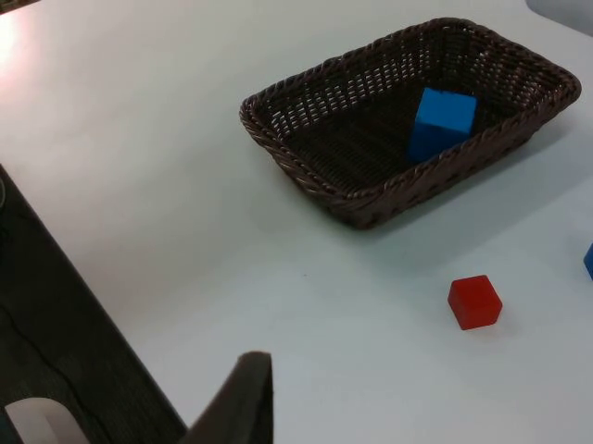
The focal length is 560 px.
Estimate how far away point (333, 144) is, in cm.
58.6
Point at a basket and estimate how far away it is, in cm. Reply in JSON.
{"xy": [334, 124], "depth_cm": 60.4}
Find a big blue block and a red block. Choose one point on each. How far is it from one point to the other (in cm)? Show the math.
Big blue block: at (446, 113), depth ≈ 52.4 cm
Red block: at (474, 301), depth ≈ 43.3 cm
Gap across the image ≈ 16.4 cm
Depth gap = 52.4 - 43.3 = 9.1 cm
Straight-line distance = √(gap across the image² + depth gap²) = √(16.4² + 9.1²) = 18.8 cm
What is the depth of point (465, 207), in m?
0.536
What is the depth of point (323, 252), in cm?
50.6
